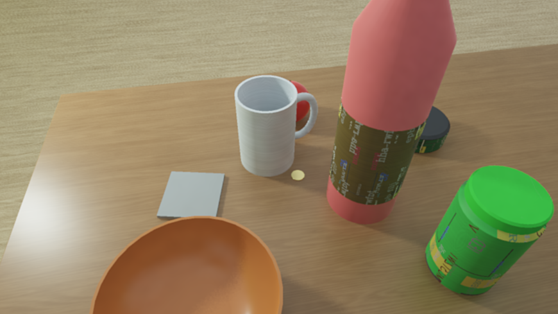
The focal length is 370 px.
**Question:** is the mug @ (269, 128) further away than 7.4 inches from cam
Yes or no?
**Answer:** Yes

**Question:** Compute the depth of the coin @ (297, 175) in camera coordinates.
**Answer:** Approx. 20.1 inches

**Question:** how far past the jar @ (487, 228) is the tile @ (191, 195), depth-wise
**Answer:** Approx. 6.3 inches

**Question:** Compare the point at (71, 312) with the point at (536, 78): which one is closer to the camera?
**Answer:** The point at (71, 312)

